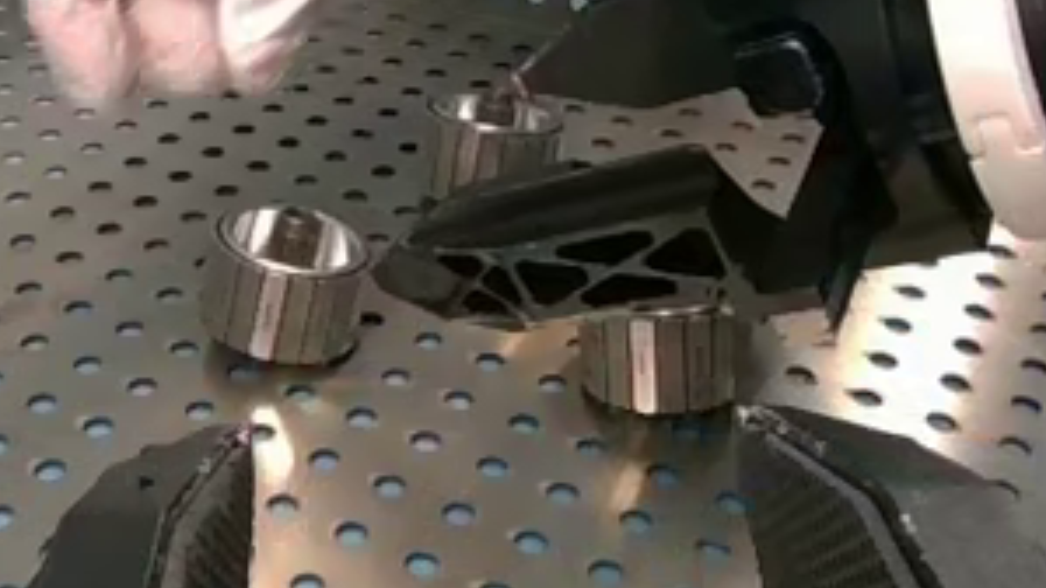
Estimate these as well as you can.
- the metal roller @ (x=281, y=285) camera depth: 29.3 cm
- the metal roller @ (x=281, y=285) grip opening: 3.4 cm
